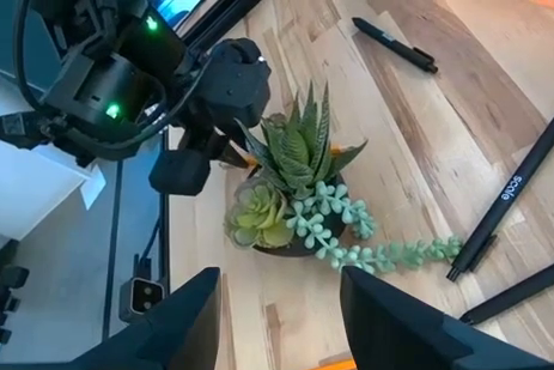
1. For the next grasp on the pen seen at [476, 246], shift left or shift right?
right
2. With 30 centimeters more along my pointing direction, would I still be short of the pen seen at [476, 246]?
nope
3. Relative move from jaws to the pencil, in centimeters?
6.0 centimeters to the right, 15.9 centimeters down, 14.1 centimeters forward
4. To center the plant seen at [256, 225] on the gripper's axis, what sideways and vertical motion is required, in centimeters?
0.5 centimeters to the left, 6.1 centimeters down
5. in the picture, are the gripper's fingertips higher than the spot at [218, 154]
nope
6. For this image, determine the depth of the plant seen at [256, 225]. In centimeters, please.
~31.0 centimeters
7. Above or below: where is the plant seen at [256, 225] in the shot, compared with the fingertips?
above
